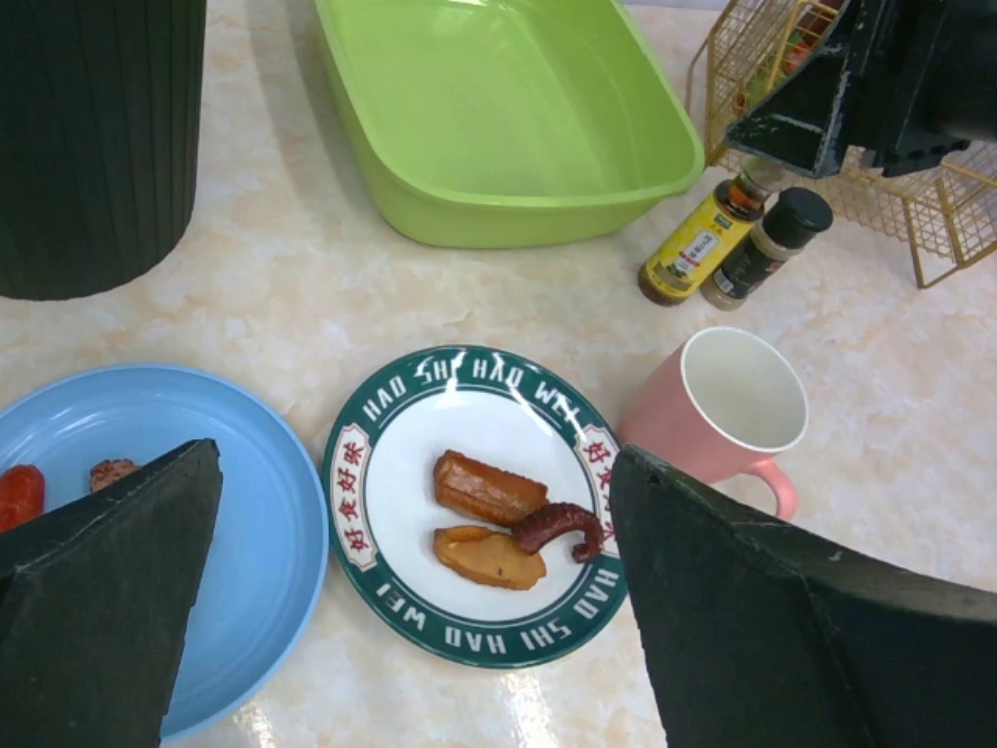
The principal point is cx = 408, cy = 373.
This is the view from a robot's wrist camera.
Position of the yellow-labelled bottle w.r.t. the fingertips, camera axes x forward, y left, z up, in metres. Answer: [0.358, -0.205, 0.101]
